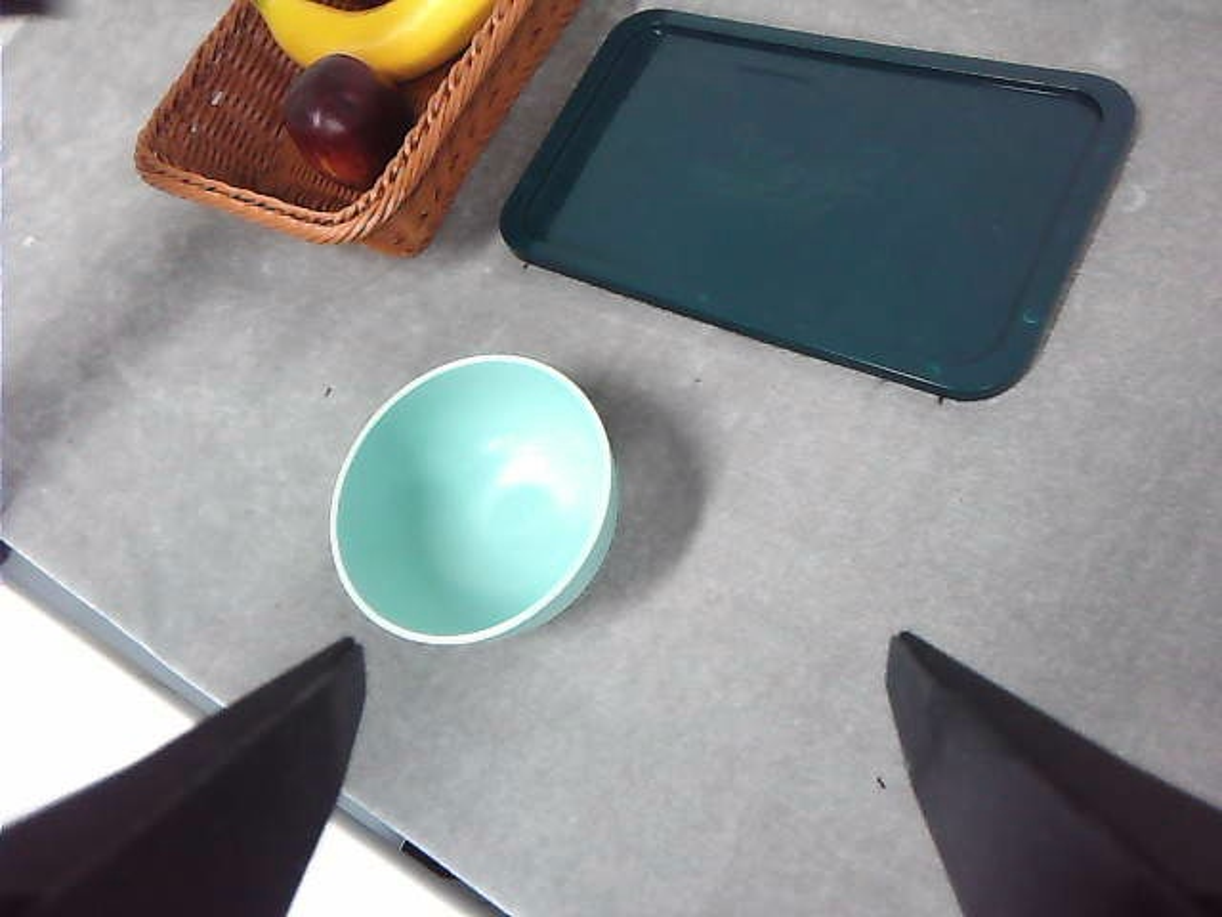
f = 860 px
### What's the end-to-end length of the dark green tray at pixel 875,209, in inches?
~10.5 in

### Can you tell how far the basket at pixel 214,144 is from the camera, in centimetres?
~50.2 cm

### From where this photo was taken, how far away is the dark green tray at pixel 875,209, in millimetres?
~389 mm

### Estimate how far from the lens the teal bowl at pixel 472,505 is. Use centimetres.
~38.6 cm

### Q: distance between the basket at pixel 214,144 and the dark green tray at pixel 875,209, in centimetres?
~37.5 cm

